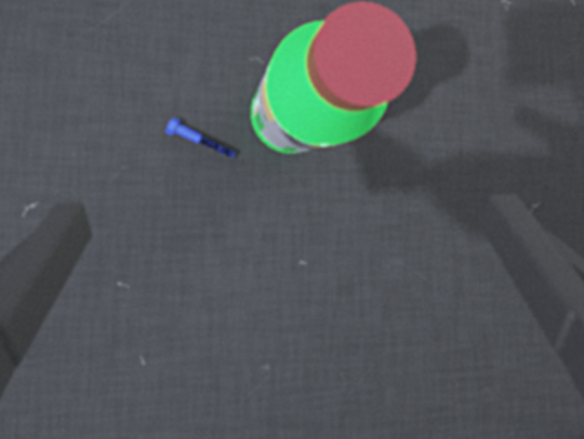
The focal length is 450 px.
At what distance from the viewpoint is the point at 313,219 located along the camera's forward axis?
0.848 ft

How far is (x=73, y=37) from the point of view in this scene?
22.6 centimetres

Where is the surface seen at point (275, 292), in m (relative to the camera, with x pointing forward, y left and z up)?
(0.259, 0.009, -0.038)

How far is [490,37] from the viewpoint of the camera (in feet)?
0.864

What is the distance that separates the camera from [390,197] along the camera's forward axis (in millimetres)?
264

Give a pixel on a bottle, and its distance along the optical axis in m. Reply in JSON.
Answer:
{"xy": [341, 71], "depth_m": 0.119}

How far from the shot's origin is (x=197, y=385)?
0.258 meters

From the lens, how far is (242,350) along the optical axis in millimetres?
260

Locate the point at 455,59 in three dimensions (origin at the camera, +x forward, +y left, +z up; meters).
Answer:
(0.261, -0.102, 0.100)

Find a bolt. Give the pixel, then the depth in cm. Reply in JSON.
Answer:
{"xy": [197, 137], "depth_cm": 23.7}

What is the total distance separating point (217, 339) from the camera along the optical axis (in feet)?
0.844

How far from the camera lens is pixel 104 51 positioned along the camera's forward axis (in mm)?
229
